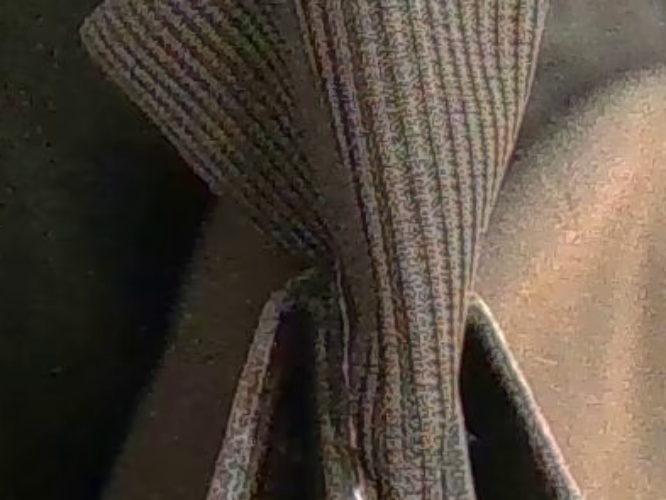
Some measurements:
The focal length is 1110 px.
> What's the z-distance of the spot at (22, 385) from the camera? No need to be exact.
Approximately 18 centimeters.
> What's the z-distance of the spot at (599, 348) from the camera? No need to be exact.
Approximately 27 centimeters.
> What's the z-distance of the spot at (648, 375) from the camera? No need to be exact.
Approximately 29 centimeters.
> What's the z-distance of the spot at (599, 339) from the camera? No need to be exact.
Approximately 27 centimeters.
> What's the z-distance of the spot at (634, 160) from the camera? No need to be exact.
Approximately 26 centimeters.
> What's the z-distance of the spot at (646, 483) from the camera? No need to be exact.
Approximately 29 centimeters.
